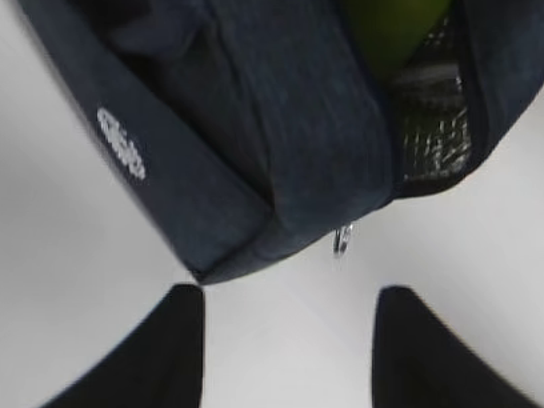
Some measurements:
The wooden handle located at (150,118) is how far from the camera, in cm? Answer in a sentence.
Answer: I can't find the wooden handle in this picture.
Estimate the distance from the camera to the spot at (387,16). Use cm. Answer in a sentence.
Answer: The distance from the camera to the spot at (387,16) is 20.5 centimeters.
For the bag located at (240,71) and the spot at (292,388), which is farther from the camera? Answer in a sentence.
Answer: When the bag located at (240,71) and the spot at (292,388) are compared by camera distance, the farther is the spot at (292,388).
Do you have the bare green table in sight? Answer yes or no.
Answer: No
